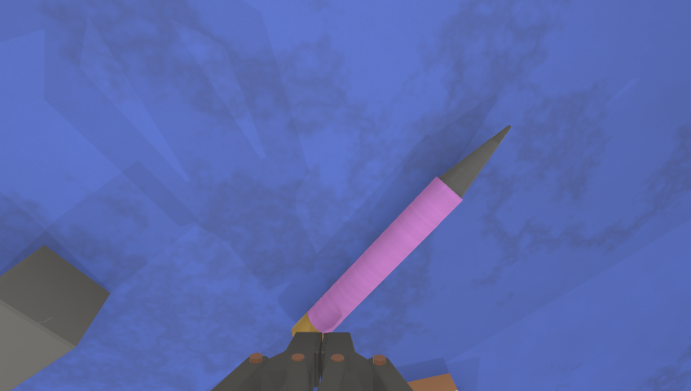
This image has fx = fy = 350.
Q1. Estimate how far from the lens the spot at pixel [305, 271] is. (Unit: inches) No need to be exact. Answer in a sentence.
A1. The depth is 6 inches.

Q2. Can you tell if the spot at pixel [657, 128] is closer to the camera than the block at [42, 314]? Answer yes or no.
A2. No

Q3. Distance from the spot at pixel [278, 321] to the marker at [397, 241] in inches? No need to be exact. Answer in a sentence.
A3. I'd say 3 inches.

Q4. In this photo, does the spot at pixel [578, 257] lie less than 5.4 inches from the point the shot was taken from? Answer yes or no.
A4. No

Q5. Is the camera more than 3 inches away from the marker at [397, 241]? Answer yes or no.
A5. Yes

